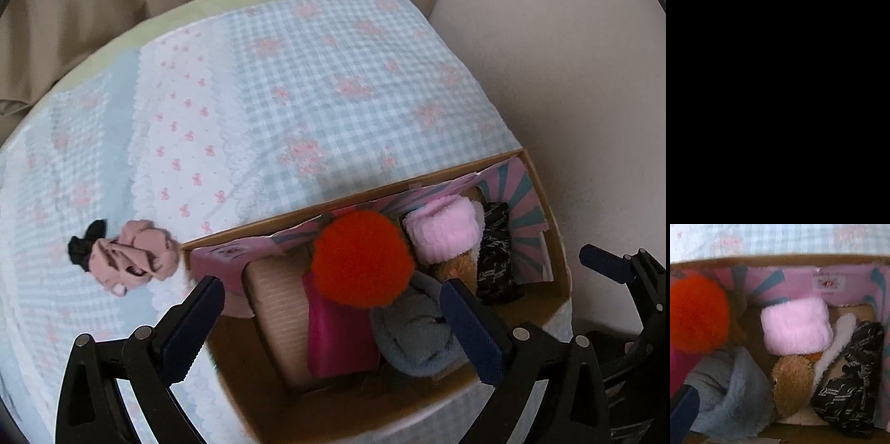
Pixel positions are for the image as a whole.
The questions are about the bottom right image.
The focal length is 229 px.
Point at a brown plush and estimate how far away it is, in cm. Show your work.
Location: (791, 384)
Opposite edges: (773, 387), (811, 387)
Apparent span = 811 − 773 = 38 px
True span ≈ 3.5 cm
Distance = focal length × true span ÷ apparent span = 229 × 3.5 ÷ 38 = 21.1 cm
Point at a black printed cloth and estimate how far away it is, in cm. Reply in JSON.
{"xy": [852, 384], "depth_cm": 20.1}
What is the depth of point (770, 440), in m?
0.188
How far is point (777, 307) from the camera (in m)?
0.213
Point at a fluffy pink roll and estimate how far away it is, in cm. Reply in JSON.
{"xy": [796, 325], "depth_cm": 20.4}
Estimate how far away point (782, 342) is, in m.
0.211
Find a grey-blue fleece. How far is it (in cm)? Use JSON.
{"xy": [734, 399], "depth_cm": 16.6}
